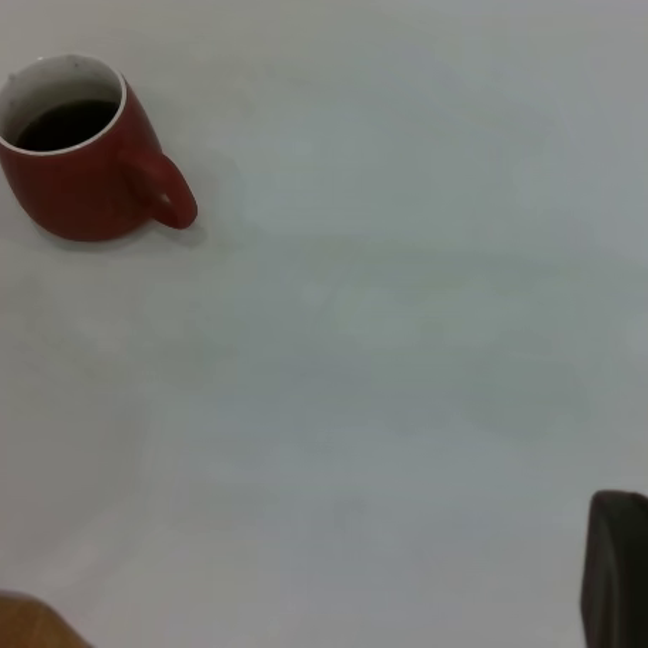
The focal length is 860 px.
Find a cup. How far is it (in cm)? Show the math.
Location: (73, 179)
Edge pixels: (16, 198), (150, 120)
Size in pixels = sqrt((150 - 16)^2 + (198 - 120)^2) = 155 px
Real size ≈ 9.6 cm
Depth = focal length * real size / size in pixels = 860 * 9.6 / 155 = 53.3 cm
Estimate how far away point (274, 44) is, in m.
0.668
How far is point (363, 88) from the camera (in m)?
0.648
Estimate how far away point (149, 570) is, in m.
0.478
